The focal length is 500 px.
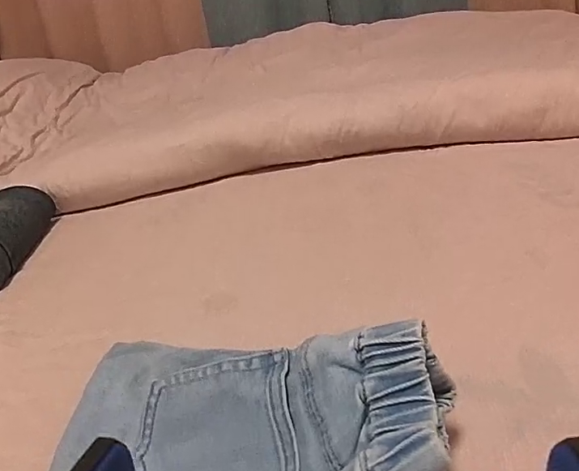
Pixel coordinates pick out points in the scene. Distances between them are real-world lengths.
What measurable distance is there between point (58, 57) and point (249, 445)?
65.27 inches

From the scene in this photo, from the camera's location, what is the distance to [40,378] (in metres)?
0.391

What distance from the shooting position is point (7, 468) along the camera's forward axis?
29.7cm

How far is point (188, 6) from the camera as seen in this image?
1395 mm

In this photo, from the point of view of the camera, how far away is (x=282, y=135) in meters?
0.665

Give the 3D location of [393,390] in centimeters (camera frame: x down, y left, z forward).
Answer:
(6.4, -4.3, 19.6)

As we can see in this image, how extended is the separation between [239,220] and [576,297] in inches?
14.74

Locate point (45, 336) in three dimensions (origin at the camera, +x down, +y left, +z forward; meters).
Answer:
(0.094, 0.251, 0.454)

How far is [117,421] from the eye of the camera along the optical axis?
0.273 meters

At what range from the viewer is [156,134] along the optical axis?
0.725m

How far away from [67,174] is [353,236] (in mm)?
501

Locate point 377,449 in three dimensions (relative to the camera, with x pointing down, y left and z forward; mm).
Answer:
(82, -33, 175)

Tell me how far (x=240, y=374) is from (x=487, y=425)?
0.468 ft

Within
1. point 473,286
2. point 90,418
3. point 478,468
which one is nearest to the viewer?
point 478,468

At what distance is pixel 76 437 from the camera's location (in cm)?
26.4

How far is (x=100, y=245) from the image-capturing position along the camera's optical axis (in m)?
0.618

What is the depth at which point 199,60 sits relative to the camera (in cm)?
122.6

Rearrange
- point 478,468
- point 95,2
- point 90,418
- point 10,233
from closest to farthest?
point 478,468 → point 90,418 → point 10,233 → point 95,2

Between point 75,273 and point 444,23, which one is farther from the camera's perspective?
point 444,23

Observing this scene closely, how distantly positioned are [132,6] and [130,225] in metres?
1.090

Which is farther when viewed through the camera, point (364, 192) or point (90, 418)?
point (364, 192)

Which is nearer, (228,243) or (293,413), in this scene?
(293,413)

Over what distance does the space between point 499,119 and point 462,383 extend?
0.437m
